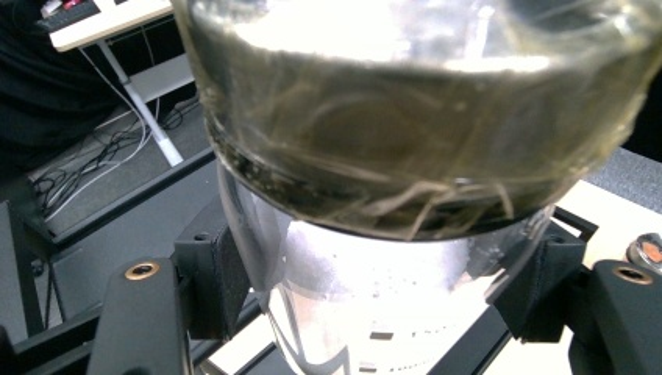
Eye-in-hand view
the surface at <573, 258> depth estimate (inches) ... 2.9
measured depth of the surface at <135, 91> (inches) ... 67.7
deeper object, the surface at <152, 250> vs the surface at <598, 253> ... surface at <598, 253>
